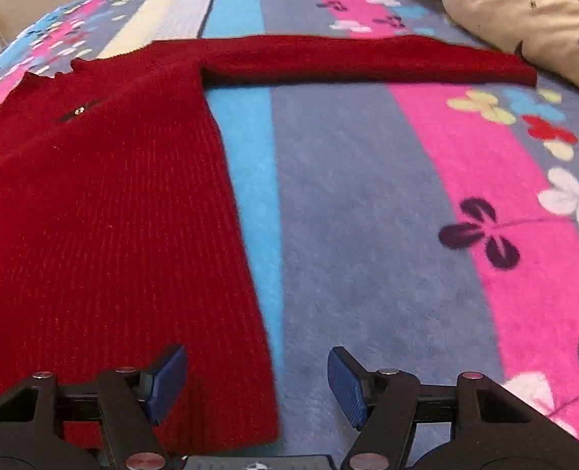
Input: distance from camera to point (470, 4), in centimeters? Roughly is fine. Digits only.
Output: 46
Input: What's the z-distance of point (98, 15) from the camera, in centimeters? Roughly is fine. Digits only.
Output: 85
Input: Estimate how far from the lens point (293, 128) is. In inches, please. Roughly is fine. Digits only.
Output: 13
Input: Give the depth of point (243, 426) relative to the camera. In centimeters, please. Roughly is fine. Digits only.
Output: 15
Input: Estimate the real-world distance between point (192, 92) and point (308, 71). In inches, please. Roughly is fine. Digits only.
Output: 5
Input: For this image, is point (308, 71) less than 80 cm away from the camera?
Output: yes
